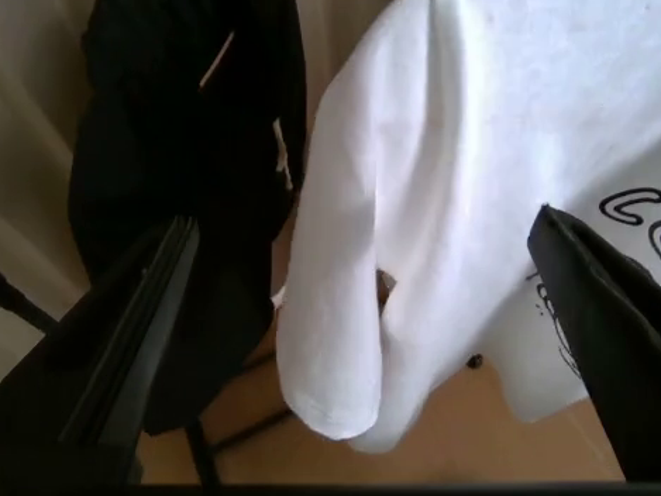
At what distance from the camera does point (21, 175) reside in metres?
0.75

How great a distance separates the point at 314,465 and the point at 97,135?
3.350 feet

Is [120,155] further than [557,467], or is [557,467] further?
[557,467]

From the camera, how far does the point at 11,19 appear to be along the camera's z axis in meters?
0.58

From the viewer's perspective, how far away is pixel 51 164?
75.4 centimetres

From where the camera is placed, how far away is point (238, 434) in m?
1.20

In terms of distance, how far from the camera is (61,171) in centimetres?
76.8

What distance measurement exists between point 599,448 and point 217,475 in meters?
0.92

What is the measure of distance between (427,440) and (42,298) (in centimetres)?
96.0

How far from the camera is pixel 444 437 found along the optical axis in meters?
1.14

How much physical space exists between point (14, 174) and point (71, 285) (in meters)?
0.35

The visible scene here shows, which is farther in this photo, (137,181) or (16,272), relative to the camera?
(16,272)

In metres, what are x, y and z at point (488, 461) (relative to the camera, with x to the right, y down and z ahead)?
(0.379, 0.512, 1.099)

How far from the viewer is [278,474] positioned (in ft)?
3.71

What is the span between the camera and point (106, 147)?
0.35m

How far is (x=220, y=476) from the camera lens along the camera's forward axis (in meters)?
1.13

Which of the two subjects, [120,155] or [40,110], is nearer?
[120,155]

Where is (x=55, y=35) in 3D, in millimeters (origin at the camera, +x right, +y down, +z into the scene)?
(-366, -283, 608)

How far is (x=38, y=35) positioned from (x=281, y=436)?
3.279 feet

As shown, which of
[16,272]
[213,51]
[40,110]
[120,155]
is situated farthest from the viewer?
[16,272]

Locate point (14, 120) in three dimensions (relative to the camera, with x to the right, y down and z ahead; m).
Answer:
(-0.468, -0.189, 0.677)

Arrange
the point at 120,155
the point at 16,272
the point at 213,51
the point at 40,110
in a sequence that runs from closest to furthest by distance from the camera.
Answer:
the point at 120,155
the point at 213,51
the point at 40,110
the point at 16,272

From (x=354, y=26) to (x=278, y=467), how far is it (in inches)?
40.24
